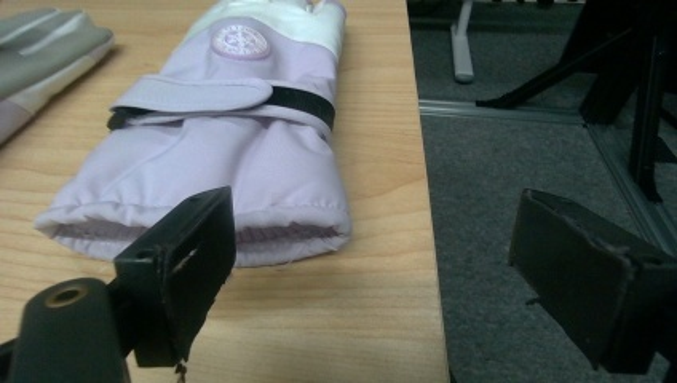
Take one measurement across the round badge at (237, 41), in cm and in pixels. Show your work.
True size ≈ 2.8 cm
Endpoints: (213, 41), (267, 41)
Size in the image = 267 - 213 = 54 px
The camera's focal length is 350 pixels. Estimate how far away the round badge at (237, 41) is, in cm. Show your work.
Depth = focal length * true size / size in the image = 350 * 2.8 / 54 = 18.1 cm
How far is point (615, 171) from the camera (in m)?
1.033
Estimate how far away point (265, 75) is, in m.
0.172
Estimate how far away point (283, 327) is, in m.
0.121
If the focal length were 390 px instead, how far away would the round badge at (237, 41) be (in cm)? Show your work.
Depth = focal length * true size / size in the image = 390 * 2.8 / 54 = 20.2 cm
